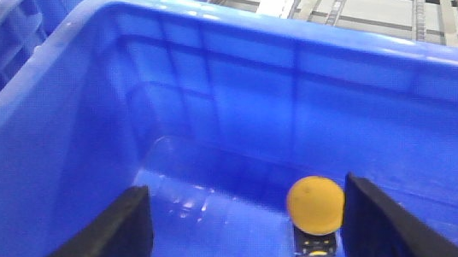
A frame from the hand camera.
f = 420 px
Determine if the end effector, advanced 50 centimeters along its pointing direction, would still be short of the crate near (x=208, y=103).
no
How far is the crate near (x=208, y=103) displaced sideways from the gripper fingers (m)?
That's 0.026 meters to the left.
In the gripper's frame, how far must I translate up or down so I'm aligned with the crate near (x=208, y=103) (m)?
Move 0.047 meters down.
